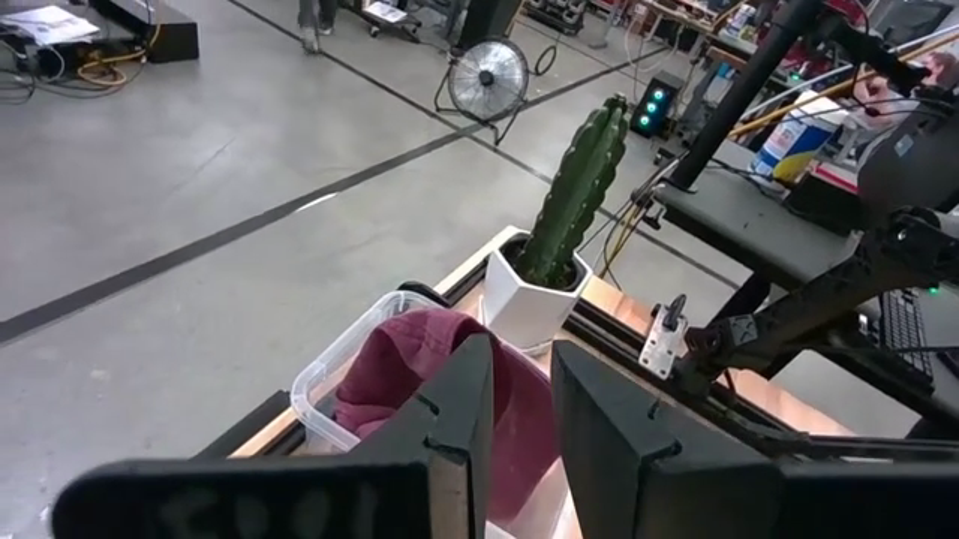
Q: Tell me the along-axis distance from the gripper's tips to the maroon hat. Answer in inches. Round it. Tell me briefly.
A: 12 inches more.
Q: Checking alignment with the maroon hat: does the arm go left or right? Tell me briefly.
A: My answer: left.
